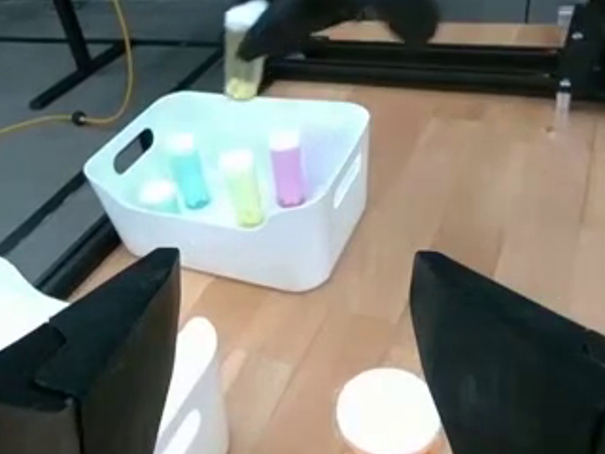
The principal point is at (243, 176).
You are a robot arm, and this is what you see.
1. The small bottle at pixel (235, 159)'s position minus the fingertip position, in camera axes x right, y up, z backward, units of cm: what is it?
(-1.7, 3.2, -37.1)
